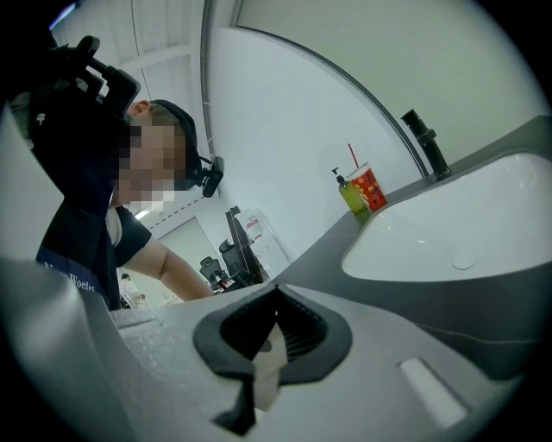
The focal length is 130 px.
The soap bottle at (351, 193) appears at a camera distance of 42.9 centimeters.
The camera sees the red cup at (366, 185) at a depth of 34.3 centimeters.
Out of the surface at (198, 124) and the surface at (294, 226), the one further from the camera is the surface at (198, 124).
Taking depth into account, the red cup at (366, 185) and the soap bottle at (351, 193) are 8.7 centimeters apart.
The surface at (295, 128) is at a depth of 61.5 centimeters.
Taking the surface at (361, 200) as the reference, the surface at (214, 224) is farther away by 341.2 centimeters.
